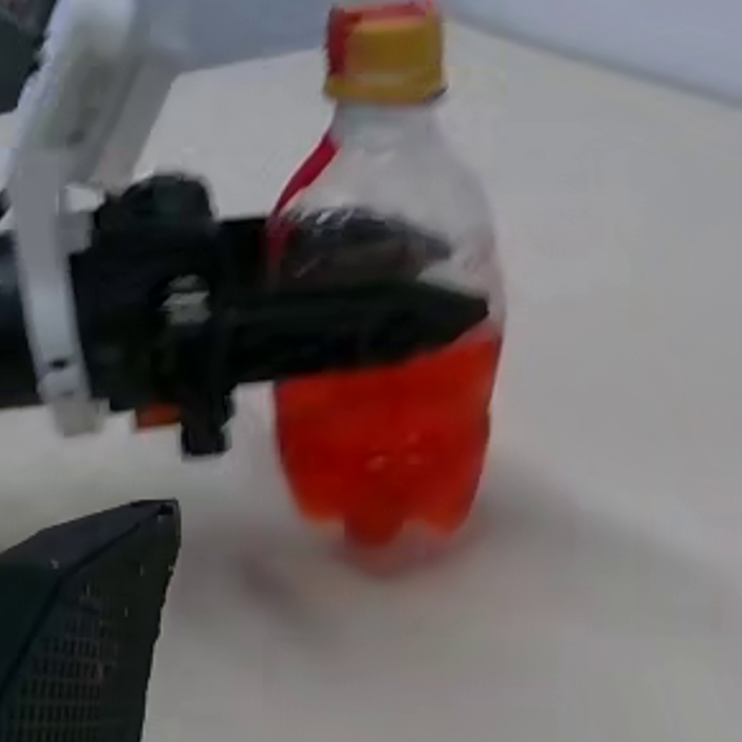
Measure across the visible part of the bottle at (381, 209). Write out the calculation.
True size ≈ 16.0 cm
Endpoints: (373, 5), (396, 538)
Size in pixels = √((396 − 373)² + (538 − 5)²) = 533 px
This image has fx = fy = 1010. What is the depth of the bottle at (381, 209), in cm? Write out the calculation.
Distance = focal length × true size ÷ size in pixels = 1010 × 16.0 ÷ 533 = 30.3 cm
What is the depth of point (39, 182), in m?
0.248
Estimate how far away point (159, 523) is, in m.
0.099
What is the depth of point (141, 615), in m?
0.092
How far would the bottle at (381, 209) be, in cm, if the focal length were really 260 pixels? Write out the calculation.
Distance = focal length × true size ÷ size in pixels = 260 × 16.0 ÷ 533 = 7.8 cm
